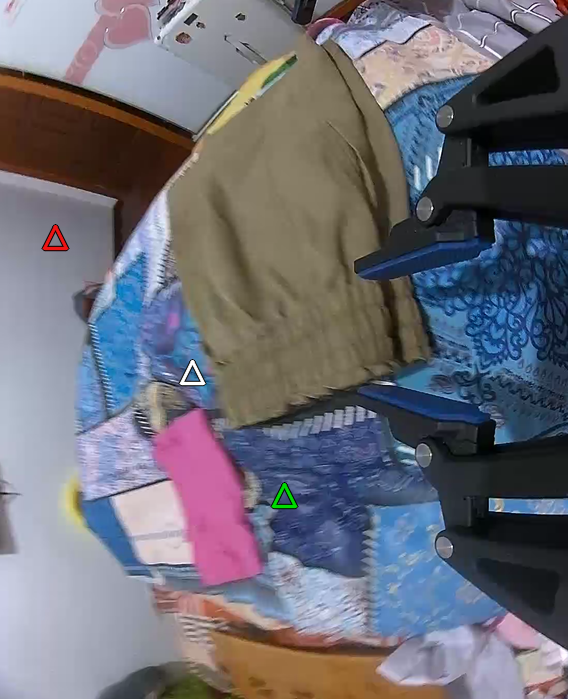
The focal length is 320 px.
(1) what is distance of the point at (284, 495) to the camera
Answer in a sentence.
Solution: Its depth is about 13.0 inches.
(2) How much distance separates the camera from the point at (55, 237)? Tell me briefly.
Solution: Depth: 63.4 inches.
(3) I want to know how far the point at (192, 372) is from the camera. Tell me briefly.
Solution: 13.5 inches or so.
